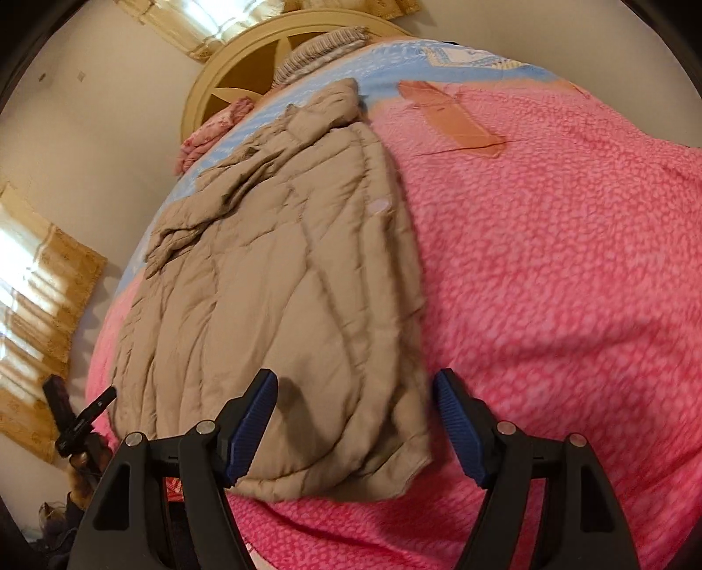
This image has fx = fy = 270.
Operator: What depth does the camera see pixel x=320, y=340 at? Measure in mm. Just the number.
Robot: 121
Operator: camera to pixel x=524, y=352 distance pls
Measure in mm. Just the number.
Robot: 95
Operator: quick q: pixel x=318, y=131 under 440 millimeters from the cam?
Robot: yes
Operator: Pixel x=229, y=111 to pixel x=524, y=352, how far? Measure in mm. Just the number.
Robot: 1715
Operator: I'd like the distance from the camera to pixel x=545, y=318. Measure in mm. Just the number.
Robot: 94
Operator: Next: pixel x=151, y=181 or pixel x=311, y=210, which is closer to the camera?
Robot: pixel x=311, y=210
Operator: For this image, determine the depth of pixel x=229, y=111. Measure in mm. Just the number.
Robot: 1137
